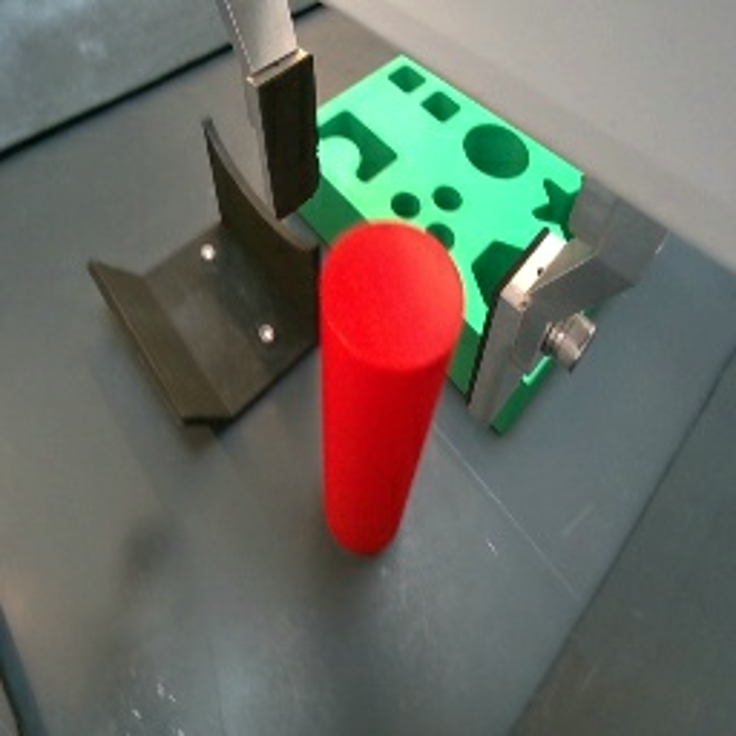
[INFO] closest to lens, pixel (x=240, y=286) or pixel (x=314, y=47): Pixel (x=240, y=286)
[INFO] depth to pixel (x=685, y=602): 22cm
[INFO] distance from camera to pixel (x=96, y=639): 24cm
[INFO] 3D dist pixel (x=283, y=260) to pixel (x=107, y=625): 19cm
